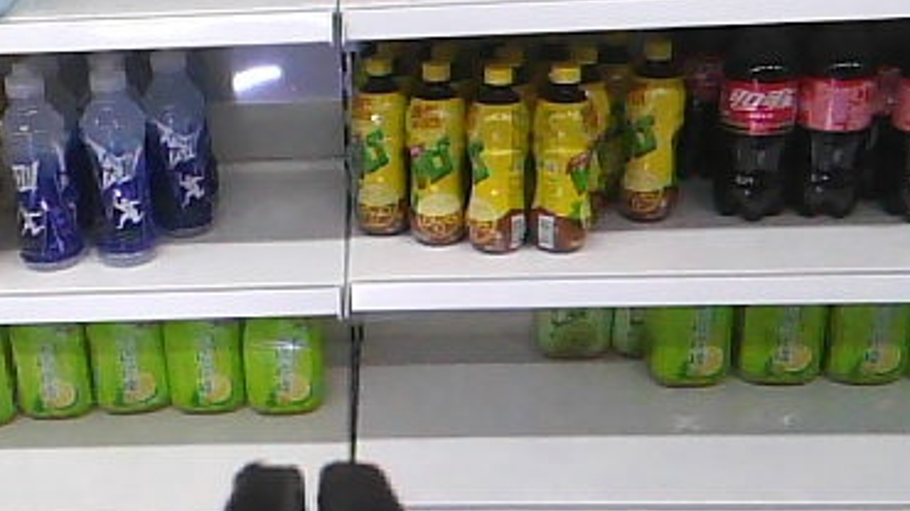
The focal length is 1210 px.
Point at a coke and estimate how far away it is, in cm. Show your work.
Location: (758, 109)
Endpoints: (720, 120), (794, 125)
Apparent size = √((794 − 720)² + (125 − 120)²) = 74 px
Actual size ≈ 7.7 cm
Depth = focal length × actual size / apparent size = 1210 × 7.7 / 74 = 125.9 cm
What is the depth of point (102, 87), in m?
1.305
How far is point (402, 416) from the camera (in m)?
1.508
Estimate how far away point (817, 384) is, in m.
1.522
